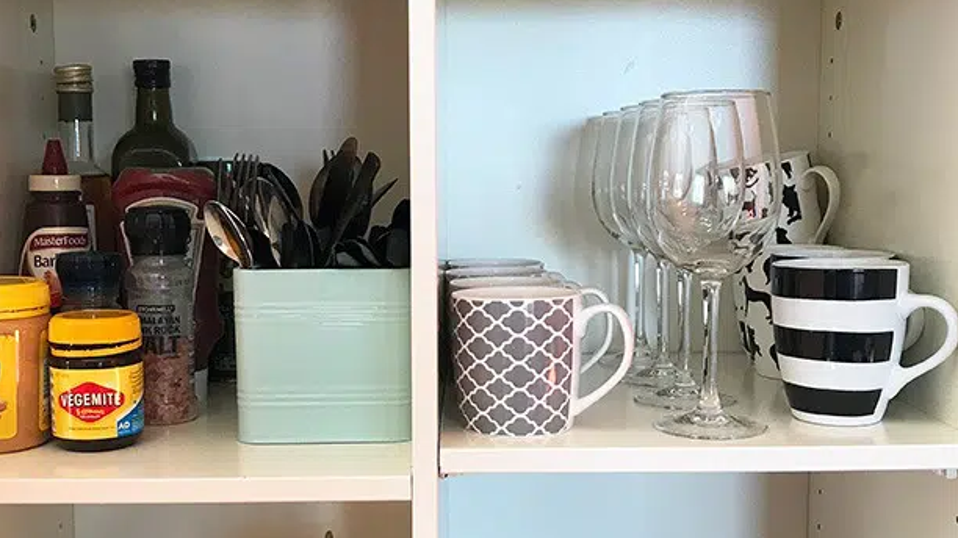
1. Depth reading at the cow print mug at (x=786, y=233)?
4.3 ft.
2. the depth at the wine glass at (x=714, y=218)?
3.7 ft.
3. Estimate the actual length of the wine glass at (x=714, y=218).
0.7 ft.
